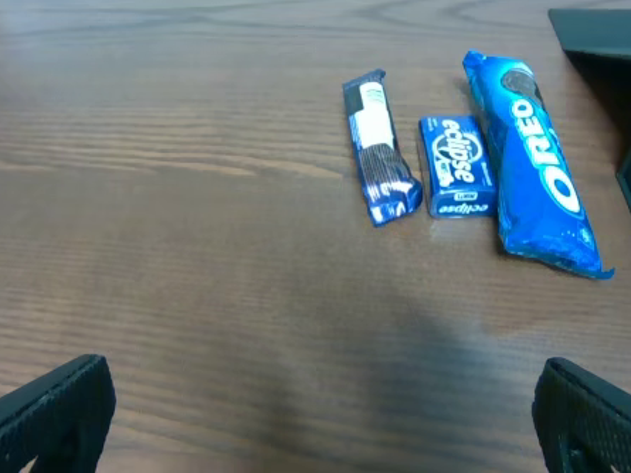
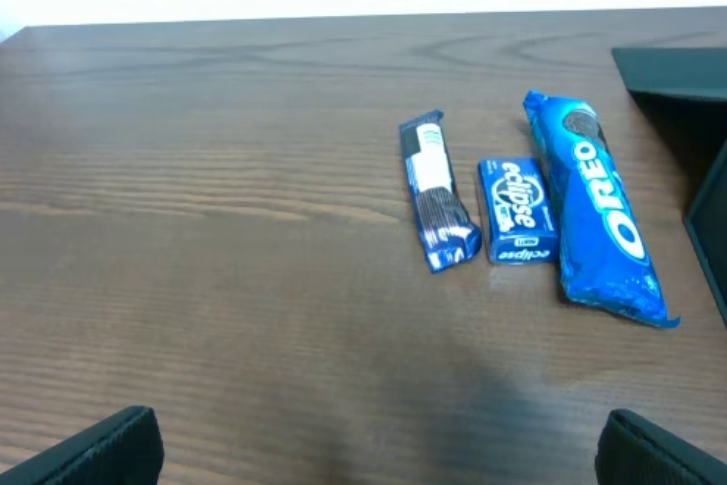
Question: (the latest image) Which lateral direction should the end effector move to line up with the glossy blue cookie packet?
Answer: right

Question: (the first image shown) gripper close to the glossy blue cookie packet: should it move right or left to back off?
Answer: left

